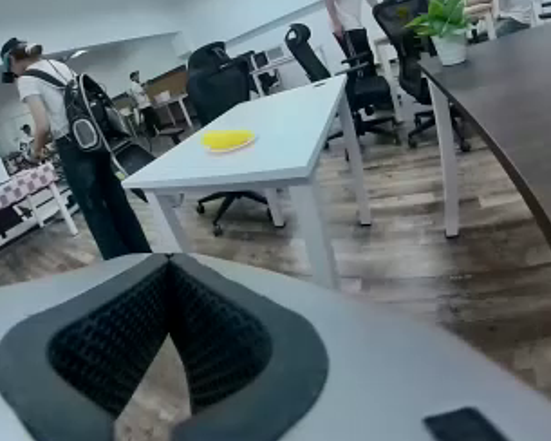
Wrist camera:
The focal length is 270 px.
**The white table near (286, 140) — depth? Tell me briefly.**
Roughly 68.5 centimeters.

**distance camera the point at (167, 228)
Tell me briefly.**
Looks like 89.5 centimeters.

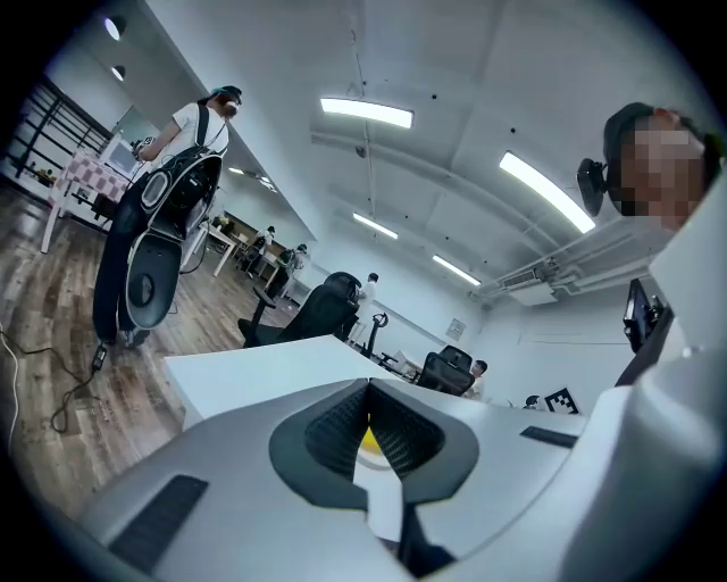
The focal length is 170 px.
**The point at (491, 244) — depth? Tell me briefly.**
Roughly 295.6 centimeters.

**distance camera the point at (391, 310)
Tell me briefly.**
Looks like 459.4 centimeters.

